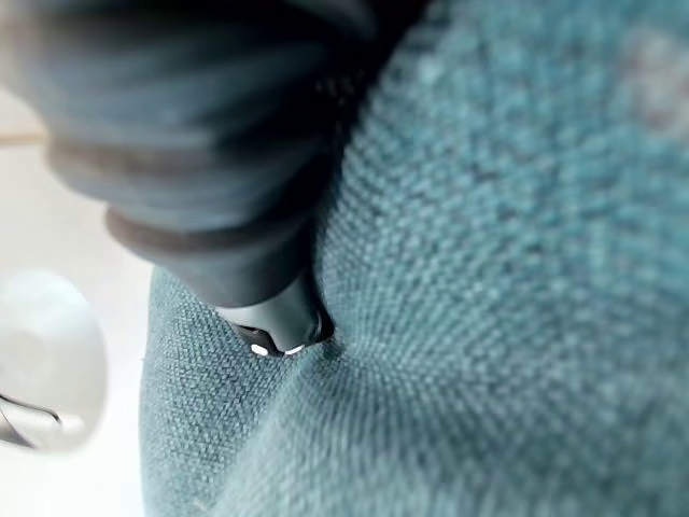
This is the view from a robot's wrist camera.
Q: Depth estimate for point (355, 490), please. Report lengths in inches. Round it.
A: 3 inches.
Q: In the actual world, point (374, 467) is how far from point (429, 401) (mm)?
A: 17 millimetres.
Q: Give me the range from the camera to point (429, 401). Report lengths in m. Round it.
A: 0.07 metres.
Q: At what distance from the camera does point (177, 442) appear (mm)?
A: 105 millimetres.
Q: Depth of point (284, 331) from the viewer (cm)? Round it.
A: 9 centimetres.
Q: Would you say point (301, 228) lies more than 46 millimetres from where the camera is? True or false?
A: True.
